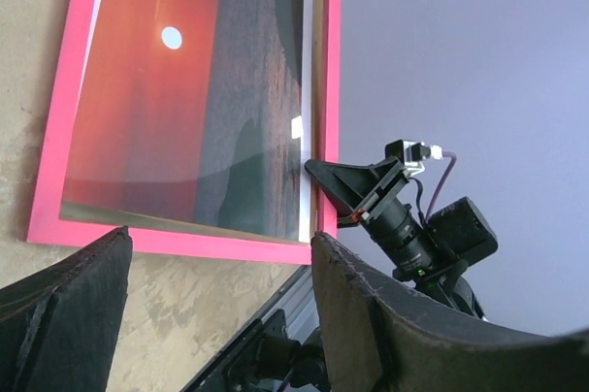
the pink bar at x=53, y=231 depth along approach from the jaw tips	4.2 inches
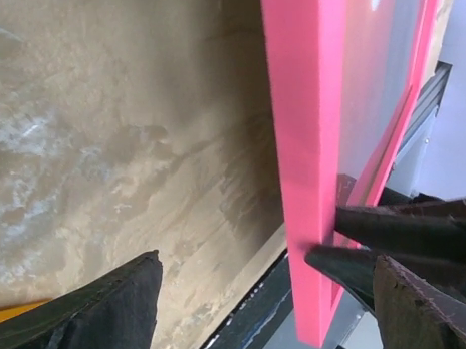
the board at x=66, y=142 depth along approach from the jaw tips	1.7 inches
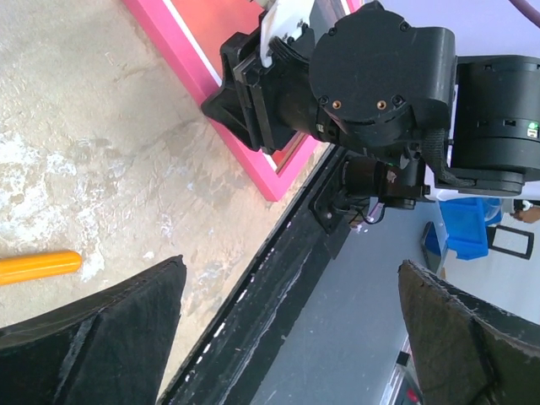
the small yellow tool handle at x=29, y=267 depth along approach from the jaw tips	2.0 inches
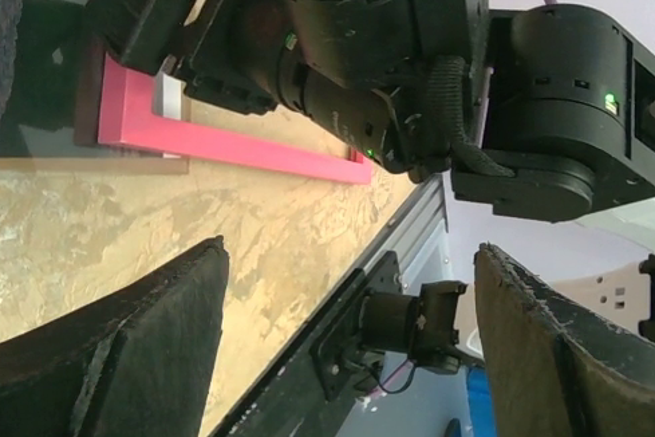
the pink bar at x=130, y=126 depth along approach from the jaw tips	6.1 inches
